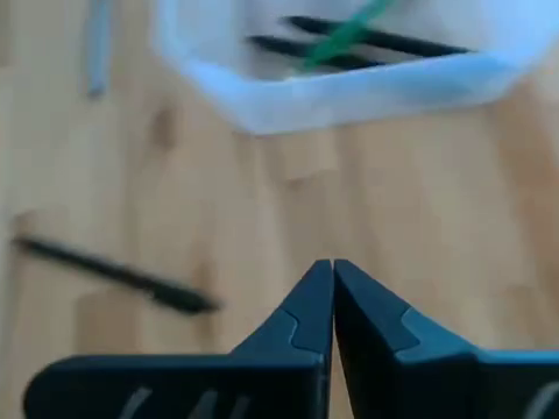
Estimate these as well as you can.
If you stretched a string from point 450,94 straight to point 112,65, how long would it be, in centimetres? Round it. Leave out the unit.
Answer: 23
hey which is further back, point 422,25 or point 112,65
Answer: point 112,65
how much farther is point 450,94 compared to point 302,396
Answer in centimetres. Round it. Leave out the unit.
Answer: 19
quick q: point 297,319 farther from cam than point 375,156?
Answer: no
